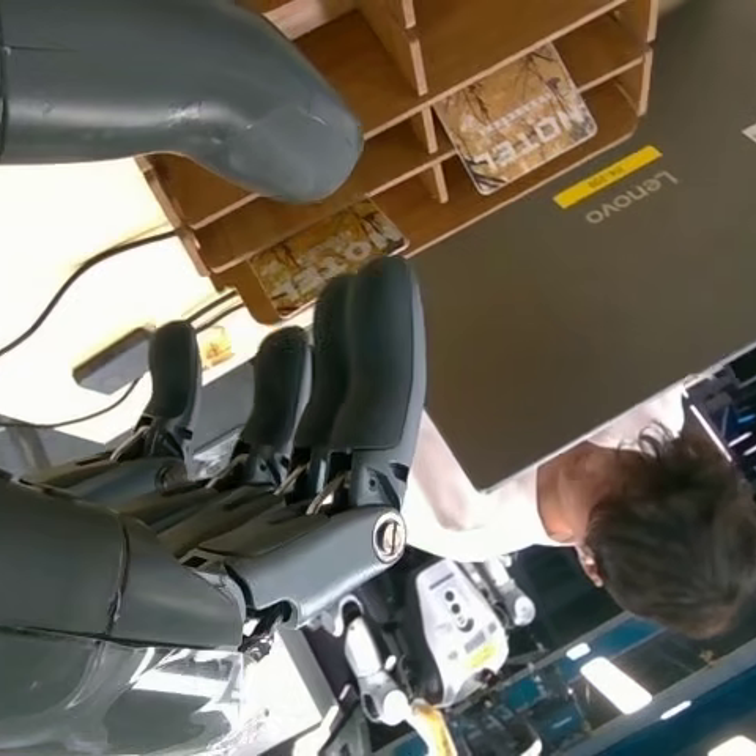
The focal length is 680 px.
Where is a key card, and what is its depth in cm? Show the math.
Pixel: (325, 257)
Edges: (264, 290), (386, 217)
Size in pixels = sqrt((386 - 264)^2 + (290 - 217)^2) = 142 px
Physical size: about 5.4 cm
Depth = focal length * physical size / size in pixels = 680 * 5.4 / 142 = 25.9 cm
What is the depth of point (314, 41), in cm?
26.6
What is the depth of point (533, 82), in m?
0.27
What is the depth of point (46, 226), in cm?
38.3
